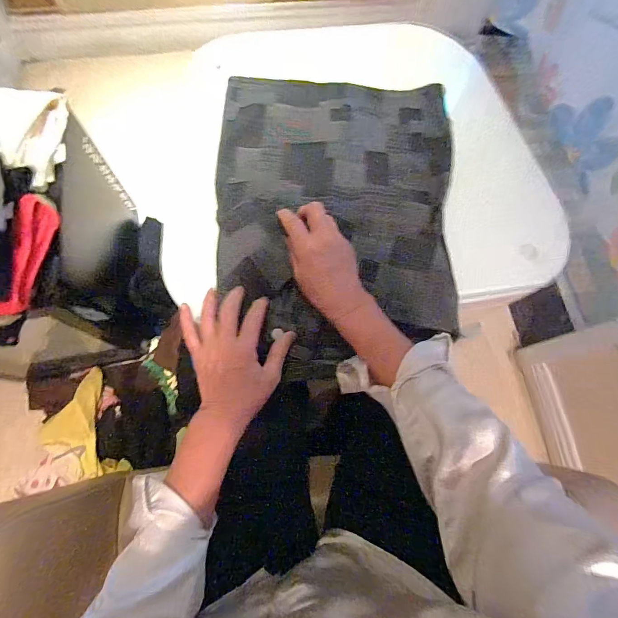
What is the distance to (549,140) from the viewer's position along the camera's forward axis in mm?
1099

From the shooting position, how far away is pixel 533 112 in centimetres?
114.8

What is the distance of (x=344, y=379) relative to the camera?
1.382 feet

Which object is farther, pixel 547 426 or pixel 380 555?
pixel 547 426

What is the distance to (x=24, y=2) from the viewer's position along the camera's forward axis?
1.134 m

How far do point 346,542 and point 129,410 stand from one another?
2.146ft

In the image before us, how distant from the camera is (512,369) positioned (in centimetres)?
101.9

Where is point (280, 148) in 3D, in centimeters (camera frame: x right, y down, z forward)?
(-4.3, -24.1, 52.6)

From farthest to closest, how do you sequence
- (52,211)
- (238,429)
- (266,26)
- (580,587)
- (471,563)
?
(266,26) → (52,211) → (238,429) → (471,563) → (580,587)

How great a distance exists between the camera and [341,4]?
1262 millimetres

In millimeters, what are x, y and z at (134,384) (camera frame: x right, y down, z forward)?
(-436, 191, 853)

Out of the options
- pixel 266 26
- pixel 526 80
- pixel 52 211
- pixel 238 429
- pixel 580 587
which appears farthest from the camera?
pixel 266 26

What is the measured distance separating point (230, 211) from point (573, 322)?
1.150 m

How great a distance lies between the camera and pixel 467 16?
131.6cm

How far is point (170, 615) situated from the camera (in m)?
0.292

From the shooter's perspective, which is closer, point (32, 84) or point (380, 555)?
point (380, 555)

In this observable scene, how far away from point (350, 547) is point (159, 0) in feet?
5.411

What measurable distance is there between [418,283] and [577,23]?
1029mm

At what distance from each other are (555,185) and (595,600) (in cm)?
125.3

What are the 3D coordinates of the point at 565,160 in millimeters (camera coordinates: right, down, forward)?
(772, -447, 1066)

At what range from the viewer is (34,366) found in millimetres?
906

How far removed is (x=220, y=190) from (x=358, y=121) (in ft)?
0.785

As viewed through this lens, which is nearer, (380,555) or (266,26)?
(380,555)
